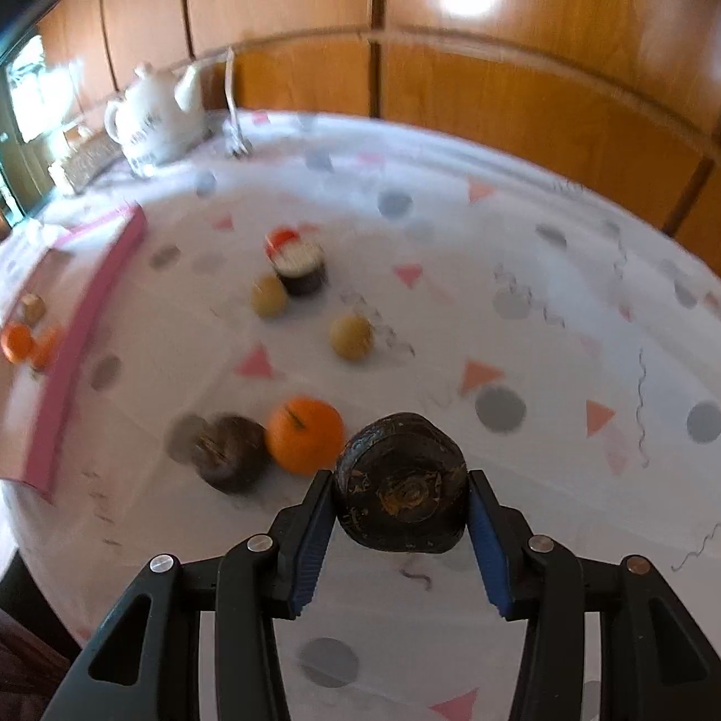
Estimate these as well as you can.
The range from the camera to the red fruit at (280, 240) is twenty-three centimetres.
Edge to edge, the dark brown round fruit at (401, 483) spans four centimetres.
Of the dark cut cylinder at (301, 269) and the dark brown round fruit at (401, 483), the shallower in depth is the dark brown round fruit.
